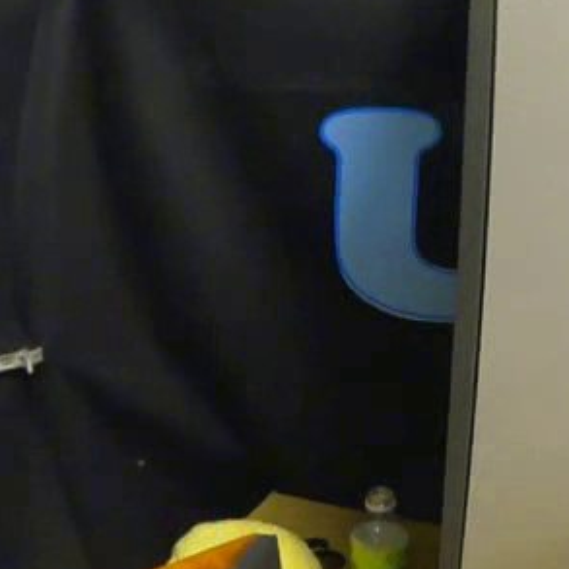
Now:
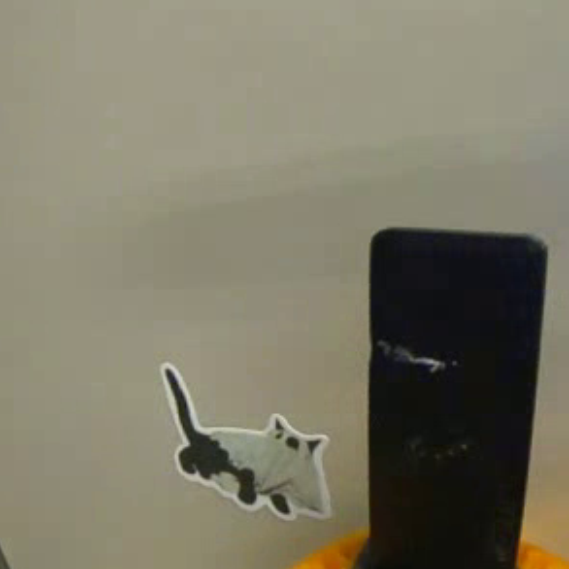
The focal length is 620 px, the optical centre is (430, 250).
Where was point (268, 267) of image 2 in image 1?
out of view
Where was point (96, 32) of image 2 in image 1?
out of view
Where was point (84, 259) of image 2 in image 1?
out of view
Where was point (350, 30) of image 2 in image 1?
out of view
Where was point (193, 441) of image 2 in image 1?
out of view
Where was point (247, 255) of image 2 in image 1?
out of view
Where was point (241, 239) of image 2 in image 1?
out of view
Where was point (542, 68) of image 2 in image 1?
out of view
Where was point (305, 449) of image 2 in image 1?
out of view
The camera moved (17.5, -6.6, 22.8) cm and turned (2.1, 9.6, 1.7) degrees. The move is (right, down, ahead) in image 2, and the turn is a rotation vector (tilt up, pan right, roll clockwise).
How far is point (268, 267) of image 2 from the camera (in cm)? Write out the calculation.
Match in image 1: out of view, so can't triangulate
Depth by eye ≈ 14.8 cm
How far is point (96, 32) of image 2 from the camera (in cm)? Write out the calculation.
Match in image 1: out of view, so can't triangulate
Depth by eye ≈ 14.3 cm
